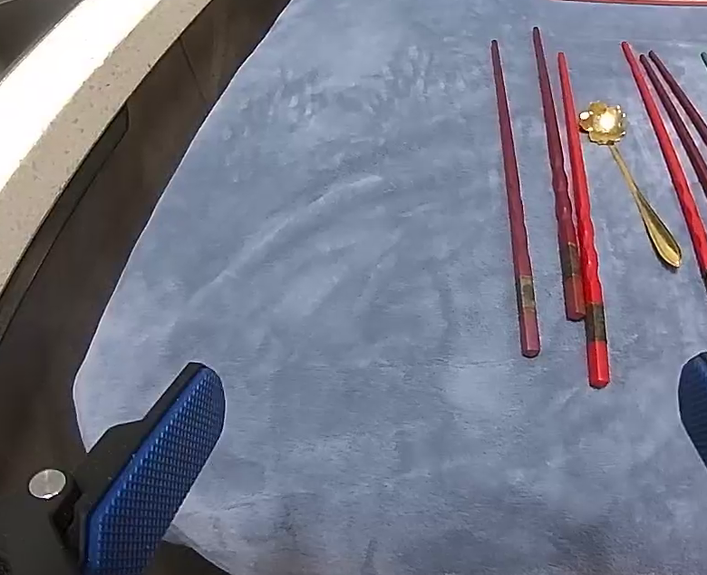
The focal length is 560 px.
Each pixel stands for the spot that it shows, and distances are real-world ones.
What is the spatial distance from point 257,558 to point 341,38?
36.2cm

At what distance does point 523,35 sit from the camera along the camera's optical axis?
0.363 metres

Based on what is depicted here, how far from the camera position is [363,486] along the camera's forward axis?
0.733ft

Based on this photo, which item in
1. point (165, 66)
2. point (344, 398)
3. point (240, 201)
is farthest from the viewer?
point (165, 66)

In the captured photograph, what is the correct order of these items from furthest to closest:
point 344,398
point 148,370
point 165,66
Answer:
point 165,66 > point 148,370 > point 344,398

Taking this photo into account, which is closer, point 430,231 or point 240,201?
point 430,231

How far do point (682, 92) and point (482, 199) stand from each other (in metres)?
0.162

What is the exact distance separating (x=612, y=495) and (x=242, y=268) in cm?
21.3

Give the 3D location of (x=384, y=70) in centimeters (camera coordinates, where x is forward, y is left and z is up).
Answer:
(37.0, -1.9, 15.1)

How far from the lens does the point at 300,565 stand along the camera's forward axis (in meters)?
0.217

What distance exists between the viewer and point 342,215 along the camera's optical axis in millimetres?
304

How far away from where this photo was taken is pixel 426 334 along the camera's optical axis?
0.255 metres

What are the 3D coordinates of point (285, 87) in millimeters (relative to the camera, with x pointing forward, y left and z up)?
(383, 52, 142)

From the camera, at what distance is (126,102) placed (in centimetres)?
37.6

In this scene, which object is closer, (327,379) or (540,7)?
(327,379)

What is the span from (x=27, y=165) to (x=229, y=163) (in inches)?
5.24

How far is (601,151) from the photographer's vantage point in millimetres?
291

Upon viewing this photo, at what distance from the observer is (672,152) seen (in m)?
0.273

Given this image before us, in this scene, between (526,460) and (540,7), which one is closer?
(526,460)

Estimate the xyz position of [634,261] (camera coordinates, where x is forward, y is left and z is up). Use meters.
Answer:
(0.249, -0.137, 0.010)

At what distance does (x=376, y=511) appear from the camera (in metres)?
0.217

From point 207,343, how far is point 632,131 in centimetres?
27.0

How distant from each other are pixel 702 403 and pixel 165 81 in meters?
0.449
